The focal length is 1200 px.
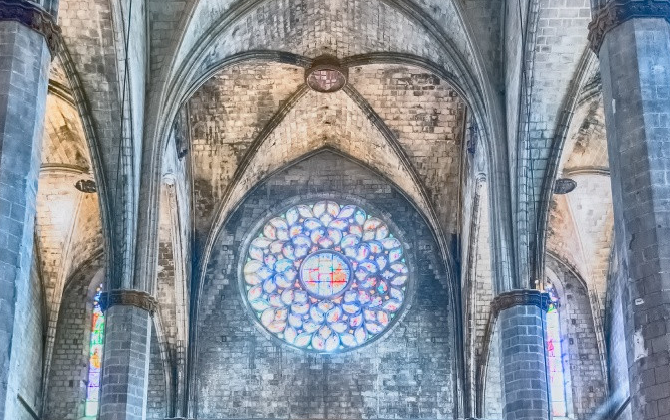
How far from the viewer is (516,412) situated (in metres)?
20.4

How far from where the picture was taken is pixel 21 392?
26359 mm

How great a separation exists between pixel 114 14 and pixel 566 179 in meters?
11.5

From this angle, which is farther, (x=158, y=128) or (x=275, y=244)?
(x=275, y=244)

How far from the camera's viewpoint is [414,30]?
24.4 meters

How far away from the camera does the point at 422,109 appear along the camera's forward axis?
28521 millimetres

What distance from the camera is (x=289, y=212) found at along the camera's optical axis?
3070 centimetres

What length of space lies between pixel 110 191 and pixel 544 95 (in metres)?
8.10

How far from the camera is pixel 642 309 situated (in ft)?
41.3

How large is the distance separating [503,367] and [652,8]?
8666 mm

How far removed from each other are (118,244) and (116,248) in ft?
0.26

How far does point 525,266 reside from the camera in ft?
70.5

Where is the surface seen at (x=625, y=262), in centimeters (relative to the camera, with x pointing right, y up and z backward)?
(317, -57, -1310)

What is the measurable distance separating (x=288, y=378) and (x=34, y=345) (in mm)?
6015

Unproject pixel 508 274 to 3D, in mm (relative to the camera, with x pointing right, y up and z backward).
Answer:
(3085, -1153, -21410)

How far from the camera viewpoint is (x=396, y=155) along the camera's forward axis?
29.4 metres

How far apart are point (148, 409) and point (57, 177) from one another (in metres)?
5.90

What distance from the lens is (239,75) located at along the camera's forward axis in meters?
27.7

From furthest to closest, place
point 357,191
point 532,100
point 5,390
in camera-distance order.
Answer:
point 357,191 > point 532,100 > point 5,390

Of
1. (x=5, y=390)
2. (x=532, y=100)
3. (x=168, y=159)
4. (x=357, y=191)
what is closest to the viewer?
(x=5, y=390)

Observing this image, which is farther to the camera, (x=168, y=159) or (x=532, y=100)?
(x=168, y=159)

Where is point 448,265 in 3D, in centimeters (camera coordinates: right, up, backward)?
(280, -137, -2947)

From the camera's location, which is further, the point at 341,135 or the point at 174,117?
the point at 341,135
